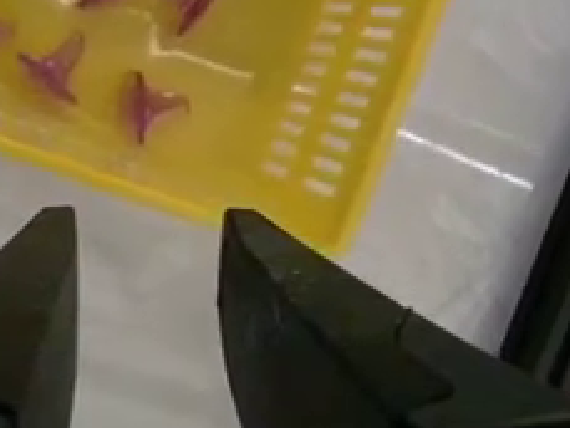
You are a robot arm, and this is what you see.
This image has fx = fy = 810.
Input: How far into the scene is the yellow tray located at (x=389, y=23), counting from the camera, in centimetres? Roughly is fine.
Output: ~25 cm
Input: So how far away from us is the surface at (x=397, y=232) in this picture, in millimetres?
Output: ~321 mm
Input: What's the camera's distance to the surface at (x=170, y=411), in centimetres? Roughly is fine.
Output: ~30 cm
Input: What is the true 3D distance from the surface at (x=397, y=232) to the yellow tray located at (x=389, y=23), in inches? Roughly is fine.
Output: ~4 in
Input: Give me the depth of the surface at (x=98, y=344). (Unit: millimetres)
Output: ~284 mm
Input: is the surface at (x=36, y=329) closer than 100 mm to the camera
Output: Yes
